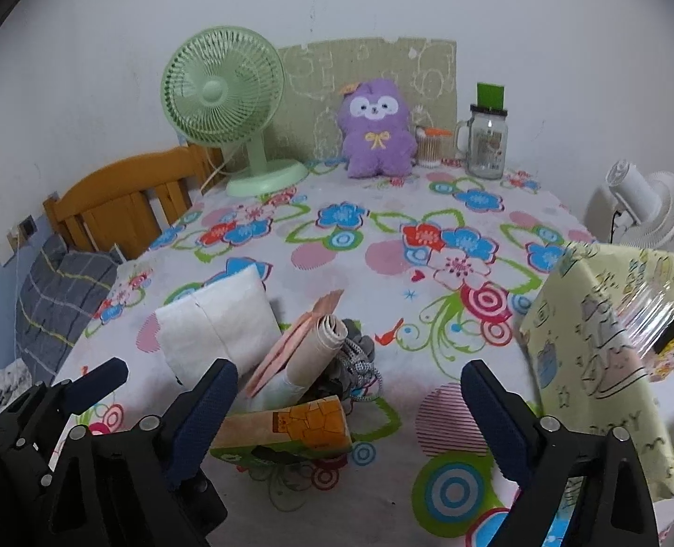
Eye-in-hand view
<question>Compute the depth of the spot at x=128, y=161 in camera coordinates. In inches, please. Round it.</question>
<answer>25 in or so.</answer>
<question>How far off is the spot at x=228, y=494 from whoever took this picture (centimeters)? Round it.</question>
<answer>Its depth is about 14 cm.</answer>
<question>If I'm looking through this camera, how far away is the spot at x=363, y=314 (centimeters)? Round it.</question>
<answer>Its depth is about 25 cm.</answer>
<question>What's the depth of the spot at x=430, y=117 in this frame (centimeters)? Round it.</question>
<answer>I'd say 55 cm.</answer>
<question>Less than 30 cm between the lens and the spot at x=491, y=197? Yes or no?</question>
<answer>No.</answer>
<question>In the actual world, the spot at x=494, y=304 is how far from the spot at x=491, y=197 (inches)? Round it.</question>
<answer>About 10 in apart.</answer>
